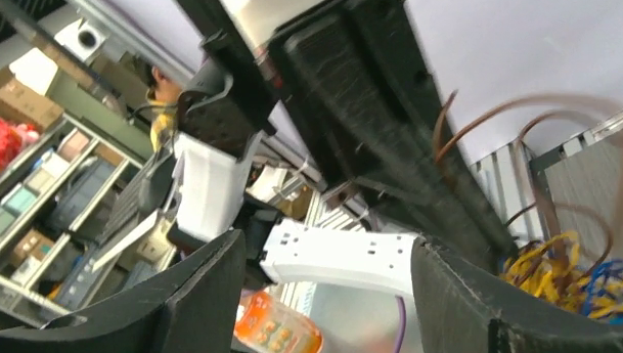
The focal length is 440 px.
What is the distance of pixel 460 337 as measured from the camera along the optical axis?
90 mm

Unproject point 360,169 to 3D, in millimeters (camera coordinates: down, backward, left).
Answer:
(-3, -208, -23)

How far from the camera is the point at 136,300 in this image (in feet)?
0.28

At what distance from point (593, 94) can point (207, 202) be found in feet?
1.78

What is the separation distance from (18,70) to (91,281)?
6.750 feet

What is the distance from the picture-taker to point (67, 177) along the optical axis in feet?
13.04

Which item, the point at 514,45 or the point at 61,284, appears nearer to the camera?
the point at 514,45

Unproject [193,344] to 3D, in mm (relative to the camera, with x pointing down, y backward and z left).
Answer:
(37, -97, 25)

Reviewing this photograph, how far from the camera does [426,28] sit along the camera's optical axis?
23.17 inches

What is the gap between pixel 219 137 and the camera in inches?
12.95

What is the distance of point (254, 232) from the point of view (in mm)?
513

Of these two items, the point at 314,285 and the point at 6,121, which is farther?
the point at 6,121

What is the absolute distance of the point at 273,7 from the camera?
184 millimetres

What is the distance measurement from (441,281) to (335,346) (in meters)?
0.66

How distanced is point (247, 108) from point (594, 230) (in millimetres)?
409

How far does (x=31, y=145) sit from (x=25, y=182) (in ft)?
1.07

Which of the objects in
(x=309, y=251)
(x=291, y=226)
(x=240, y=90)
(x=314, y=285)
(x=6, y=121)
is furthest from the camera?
(x=6, y=121)

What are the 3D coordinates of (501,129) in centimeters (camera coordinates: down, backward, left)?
(-7.3, -66.9, -29.5)

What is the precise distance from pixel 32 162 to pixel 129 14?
12.912 feet

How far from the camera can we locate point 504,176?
2.104ft

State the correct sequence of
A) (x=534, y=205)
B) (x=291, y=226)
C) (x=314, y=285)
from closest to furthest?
(x=291, y=226) < (x=534, y=205) < (x=314, y=285)

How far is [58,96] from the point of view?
4172mm

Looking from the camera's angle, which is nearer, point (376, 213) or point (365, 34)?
point (365, 34)
